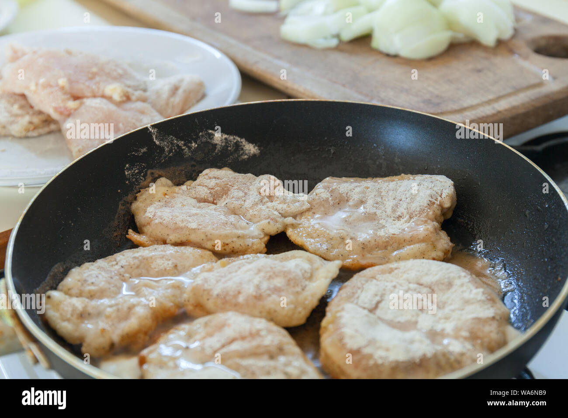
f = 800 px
depth reading for the floured chicken cutlet located at 410,323 = 37.6cm
depth reading for the surface at 191,305 = 39.5cm
depth reading for the surface at 207,342 = 36.7cm
depth reading for the surface at 131,179 = 46.2cm
depth reading for the surface at 274,277 = 39.3cm
distance between the surface at 131,179 and the floured chicken cutlet located at 410,323 = 18.5cm
